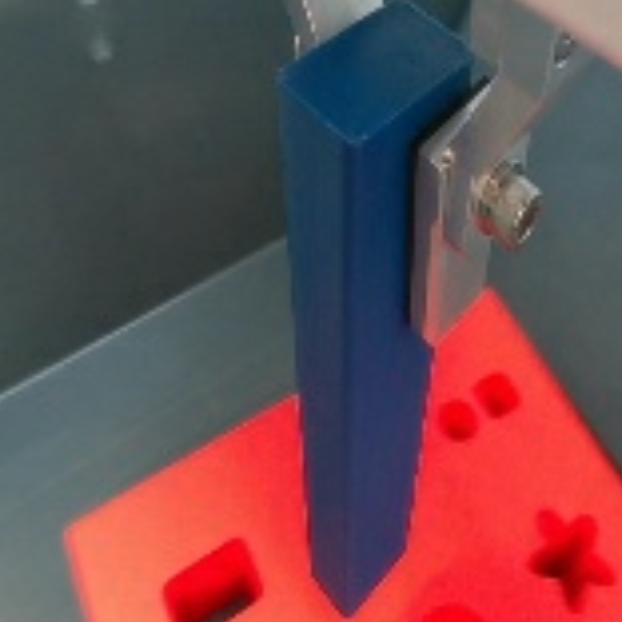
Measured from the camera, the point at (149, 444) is 13.5 inches away.
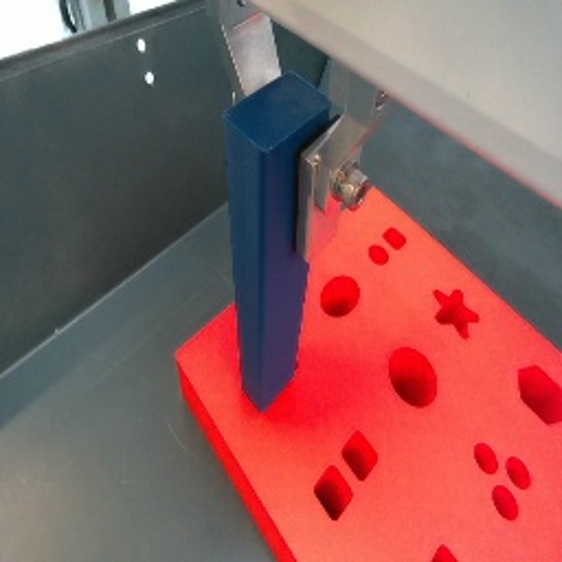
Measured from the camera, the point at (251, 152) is 4.5 inches away.
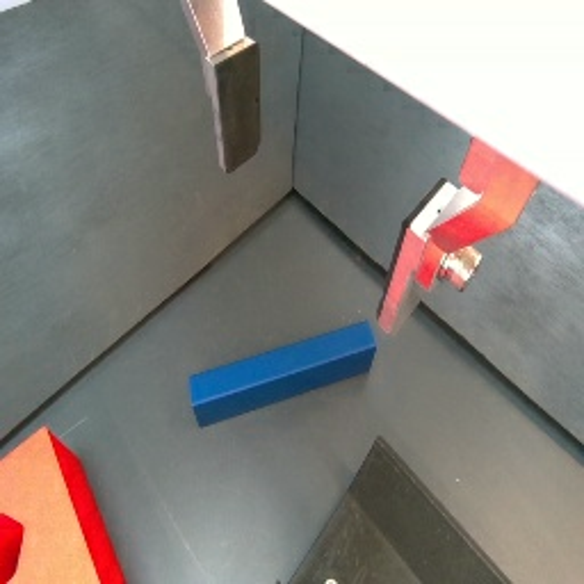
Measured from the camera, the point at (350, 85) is 14.8 inches away.
